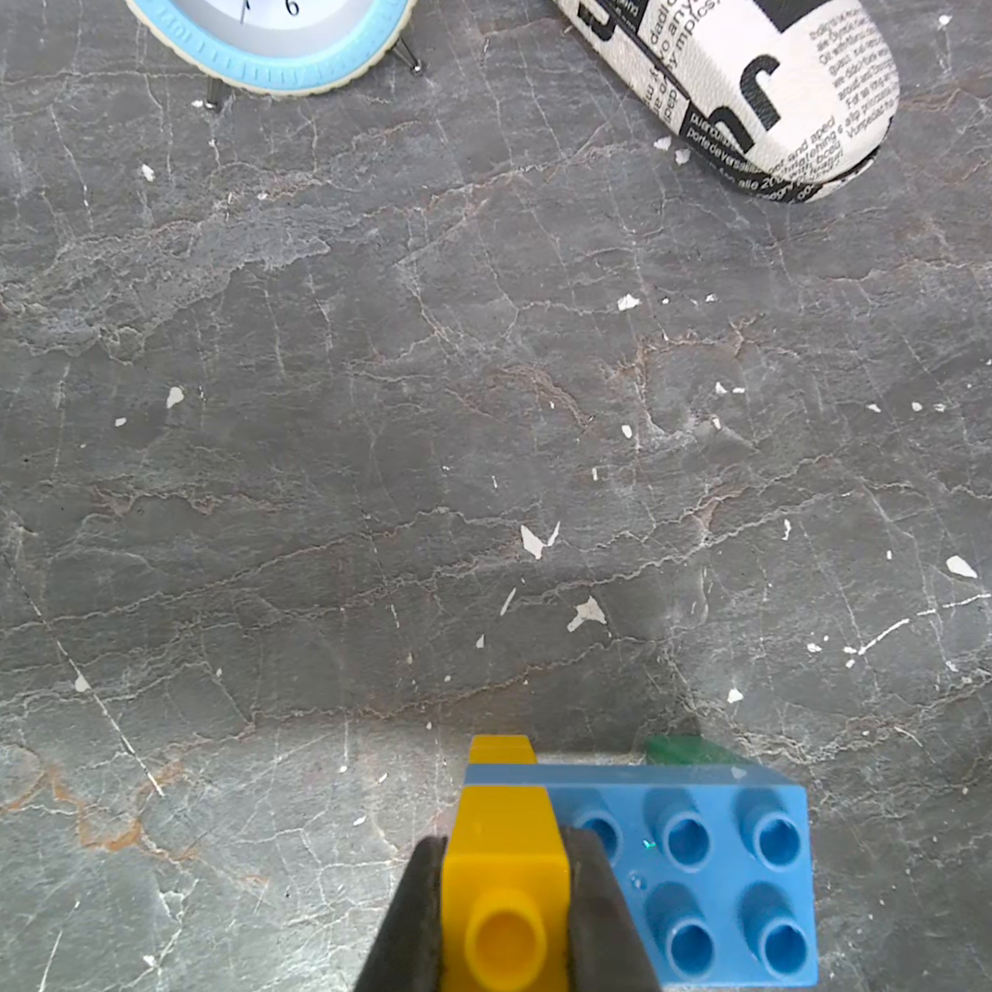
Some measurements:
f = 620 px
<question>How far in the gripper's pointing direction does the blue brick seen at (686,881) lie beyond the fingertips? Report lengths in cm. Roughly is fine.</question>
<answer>1 cm forward.</answer>
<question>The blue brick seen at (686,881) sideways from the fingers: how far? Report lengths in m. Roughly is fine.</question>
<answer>0.03 m to the right, roughly.</answer>
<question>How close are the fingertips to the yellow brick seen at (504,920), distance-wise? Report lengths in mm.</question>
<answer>roughly 28 mm</answer>
